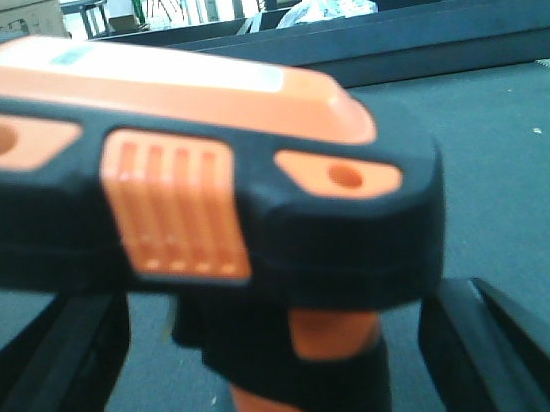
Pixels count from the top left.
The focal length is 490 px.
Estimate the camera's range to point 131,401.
262 millimeters
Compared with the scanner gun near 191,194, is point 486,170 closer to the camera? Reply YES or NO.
NO
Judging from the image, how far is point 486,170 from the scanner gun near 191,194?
399 millimeters
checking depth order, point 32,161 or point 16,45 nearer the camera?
Point 32,161
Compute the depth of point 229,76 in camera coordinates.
88 millimeters
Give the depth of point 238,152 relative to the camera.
74 millimeters
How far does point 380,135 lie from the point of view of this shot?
82 millimeters
